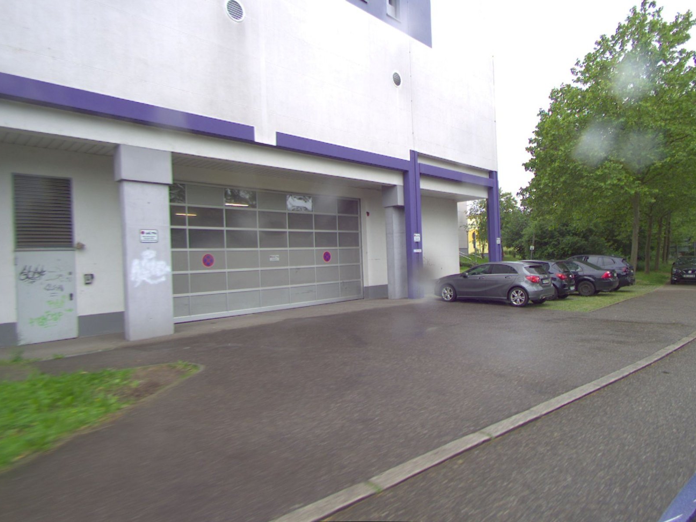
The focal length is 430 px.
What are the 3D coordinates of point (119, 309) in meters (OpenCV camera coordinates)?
(-6.03, 1.25, 11.72)

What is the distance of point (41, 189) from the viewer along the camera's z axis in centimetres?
1068

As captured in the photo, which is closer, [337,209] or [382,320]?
[382,320]

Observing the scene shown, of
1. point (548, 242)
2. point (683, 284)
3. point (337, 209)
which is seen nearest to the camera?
point (337, 209)

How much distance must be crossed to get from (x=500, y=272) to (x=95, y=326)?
12049mm

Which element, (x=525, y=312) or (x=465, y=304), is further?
(x=465, y=304)

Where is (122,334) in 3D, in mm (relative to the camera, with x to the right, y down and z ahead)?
(-5568, 1744, 10976)

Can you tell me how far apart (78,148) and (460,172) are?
47.8 feet

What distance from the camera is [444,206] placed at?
2231 cm

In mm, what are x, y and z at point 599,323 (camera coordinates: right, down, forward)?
(5857, 1395, 9830)

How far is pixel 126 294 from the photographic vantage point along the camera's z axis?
10323 millimetres

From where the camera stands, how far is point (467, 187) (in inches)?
806

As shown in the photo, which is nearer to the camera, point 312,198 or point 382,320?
point 382,320

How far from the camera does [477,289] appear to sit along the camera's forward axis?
14862 mm

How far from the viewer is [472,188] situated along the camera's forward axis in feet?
68.2

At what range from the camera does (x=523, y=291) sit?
1369cm

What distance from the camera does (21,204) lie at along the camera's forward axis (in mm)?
10975

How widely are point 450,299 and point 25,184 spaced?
12.8 metres

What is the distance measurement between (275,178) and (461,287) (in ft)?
24.8

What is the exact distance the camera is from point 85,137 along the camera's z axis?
31.7 ft

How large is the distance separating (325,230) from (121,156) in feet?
27.3

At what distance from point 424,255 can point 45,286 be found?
15103 mm

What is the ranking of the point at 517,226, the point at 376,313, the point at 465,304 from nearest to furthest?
the point at 376,313 → the point at 465,304 → the point at 517,226
